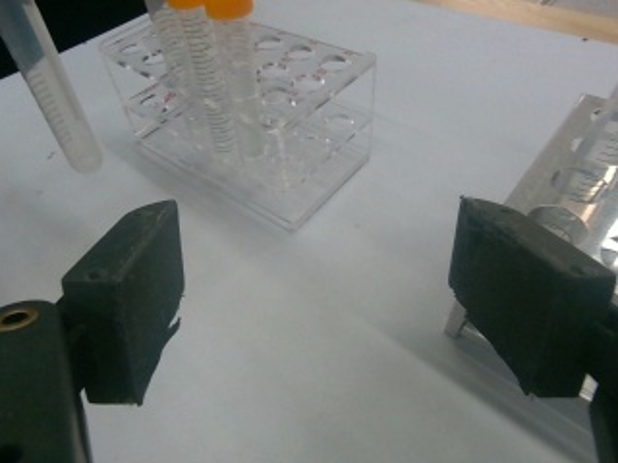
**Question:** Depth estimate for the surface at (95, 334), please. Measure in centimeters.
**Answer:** 6.9 centimeters, roughly.

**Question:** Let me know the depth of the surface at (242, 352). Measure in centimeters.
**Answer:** It's roughly 19.8 centimeters from the lens.

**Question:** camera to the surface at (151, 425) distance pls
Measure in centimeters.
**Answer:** The camera is 17.8 centimeters from the surface at (151, 425).

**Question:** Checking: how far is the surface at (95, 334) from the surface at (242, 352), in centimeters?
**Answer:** roughly 13.5 centimeters

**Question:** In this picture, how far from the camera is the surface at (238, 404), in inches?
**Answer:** Roughly 7.2 inches from the viewpoint.

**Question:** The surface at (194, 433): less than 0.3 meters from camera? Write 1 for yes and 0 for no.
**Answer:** 1

